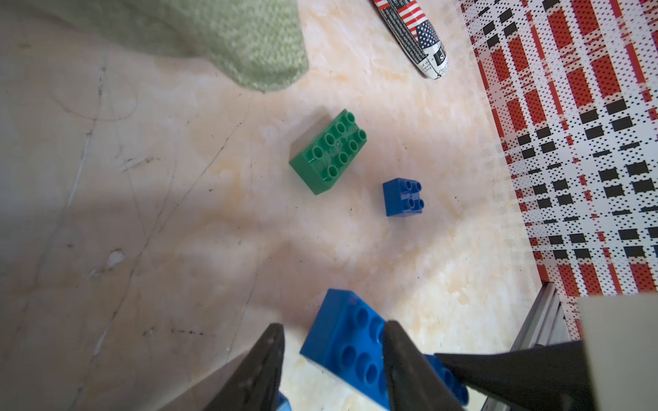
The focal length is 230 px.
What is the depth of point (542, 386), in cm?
10.6
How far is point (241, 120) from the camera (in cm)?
15.3
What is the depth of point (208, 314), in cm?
12.3
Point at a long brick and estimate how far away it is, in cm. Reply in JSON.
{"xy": [349, 341], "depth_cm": 10.3}
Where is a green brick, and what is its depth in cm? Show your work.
Pixel: (329, 151)
Opposite edges: (317, 136), (346, 168)
Size in pixels = √((346 − 317)² + (168 − 136)²) = 43 px
Actual size ≈ 3.0 cm
Distance = focal length × actual size / size in pixels = 230 × 3.0 / 43 = 16.0 cm
